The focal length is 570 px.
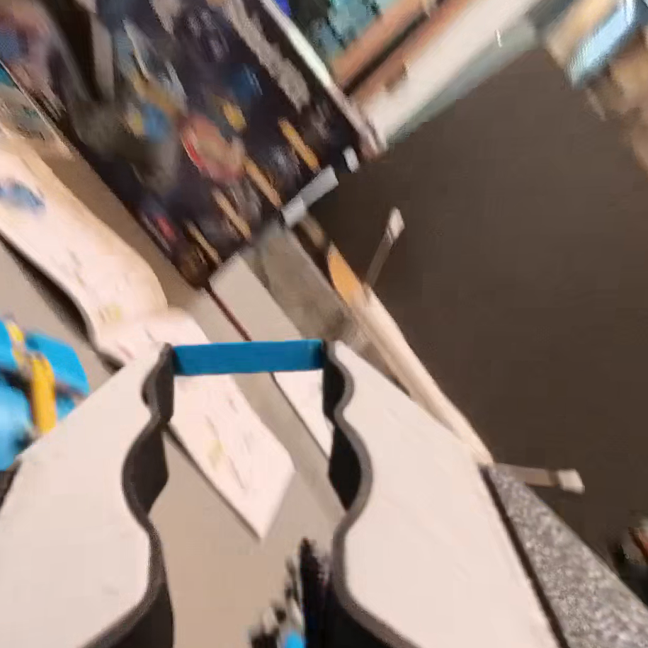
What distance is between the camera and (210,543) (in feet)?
1.189

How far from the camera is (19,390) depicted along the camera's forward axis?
0.776ft

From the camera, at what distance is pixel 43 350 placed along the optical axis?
273 mm

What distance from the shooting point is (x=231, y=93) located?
0.541 meters

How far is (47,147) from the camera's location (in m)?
0.538

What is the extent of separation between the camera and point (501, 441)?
562 mm

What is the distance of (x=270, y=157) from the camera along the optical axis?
55.0 cm

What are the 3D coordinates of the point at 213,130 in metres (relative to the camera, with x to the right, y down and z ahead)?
(-0.110, -0.174, 0.553)

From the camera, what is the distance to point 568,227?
0.609m

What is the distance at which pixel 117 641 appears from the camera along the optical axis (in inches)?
2.34
